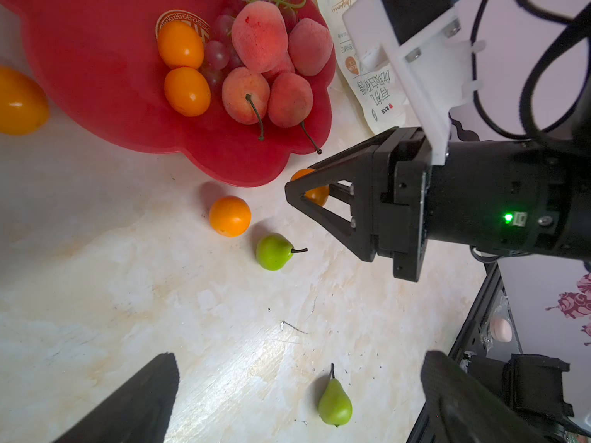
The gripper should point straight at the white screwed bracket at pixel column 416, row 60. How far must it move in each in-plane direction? 6.4 centimeters right and 9.7 centimeters up.
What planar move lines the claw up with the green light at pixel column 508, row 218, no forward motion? 10.6 centimeters right and 3.1 centimeters up.
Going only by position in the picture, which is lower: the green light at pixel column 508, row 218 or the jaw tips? The jaw tips.
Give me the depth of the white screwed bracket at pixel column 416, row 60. Roughly 13.6 centimeters.
